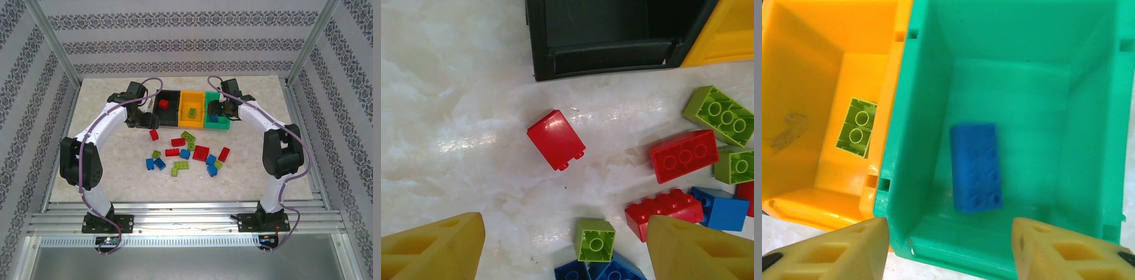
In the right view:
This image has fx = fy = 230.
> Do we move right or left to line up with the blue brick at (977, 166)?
right
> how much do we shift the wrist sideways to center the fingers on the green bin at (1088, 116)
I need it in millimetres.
Should be 81 millimetres to the right.
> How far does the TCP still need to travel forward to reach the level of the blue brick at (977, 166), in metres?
Still 0.073 metres.
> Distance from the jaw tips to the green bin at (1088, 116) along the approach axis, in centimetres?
The green bin at (1088, 116) is 5.6 centimetres ahead.
